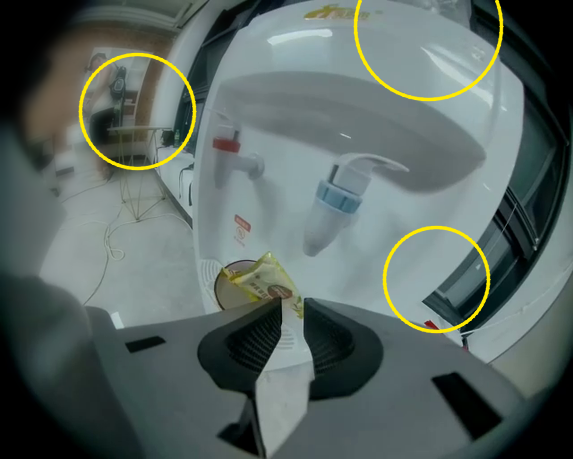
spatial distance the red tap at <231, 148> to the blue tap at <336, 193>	4.0 in
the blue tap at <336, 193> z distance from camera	2.5 in
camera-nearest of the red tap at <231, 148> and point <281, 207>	the red tap at <231, 148>
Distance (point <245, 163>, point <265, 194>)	1.6 in
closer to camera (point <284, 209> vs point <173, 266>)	point <284, 209>
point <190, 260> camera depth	29.4 in
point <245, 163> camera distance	5.3 in
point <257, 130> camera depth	5.2 in
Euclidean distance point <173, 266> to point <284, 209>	36.8 in
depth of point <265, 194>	6.1 in
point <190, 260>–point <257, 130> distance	35.8 in
